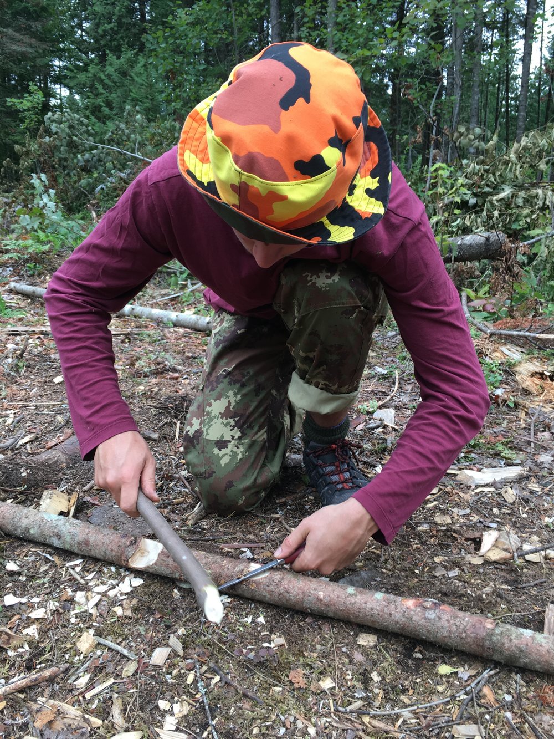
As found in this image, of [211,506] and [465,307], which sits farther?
[465,307]

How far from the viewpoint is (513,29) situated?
71.3ft

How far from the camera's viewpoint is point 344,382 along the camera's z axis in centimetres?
192

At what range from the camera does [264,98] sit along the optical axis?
1.10 metres

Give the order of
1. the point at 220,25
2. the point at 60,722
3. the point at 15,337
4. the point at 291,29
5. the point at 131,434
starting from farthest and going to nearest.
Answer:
1. the point at 291,29
2. the point at 220,25
3. the point at 15,337
4. the point at 131,434
5. the point at 60,722

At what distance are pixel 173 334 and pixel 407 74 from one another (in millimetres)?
12273

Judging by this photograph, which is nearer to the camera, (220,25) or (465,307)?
(465,307)

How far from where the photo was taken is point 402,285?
1.48m

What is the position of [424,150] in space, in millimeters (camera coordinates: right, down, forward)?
(3504, -5194, 11953)

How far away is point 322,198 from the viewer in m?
1.11

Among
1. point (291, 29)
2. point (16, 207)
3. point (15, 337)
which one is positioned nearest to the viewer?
point (15, 337)

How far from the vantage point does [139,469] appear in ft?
4.81

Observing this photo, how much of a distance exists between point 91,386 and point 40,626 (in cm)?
71

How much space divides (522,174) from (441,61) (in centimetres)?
387

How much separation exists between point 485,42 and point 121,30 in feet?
40.6

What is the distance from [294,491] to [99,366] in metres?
0.96

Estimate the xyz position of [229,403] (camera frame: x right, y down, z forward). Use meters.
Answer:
(-0.21, 0.15, 2.16)

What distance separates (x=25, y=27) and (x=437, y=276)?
56.5 ft

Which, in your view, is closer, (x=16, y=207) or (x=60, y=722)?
(x=60, y=722)

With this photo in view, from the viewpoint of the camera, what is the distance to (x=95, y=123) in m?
9.27

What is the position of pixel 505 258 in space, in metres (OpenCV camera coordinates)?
(1.79, -0.87, 3.94)

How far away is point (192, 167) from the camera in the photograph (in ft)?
4.26

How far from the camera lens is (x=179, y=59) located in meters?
10.8
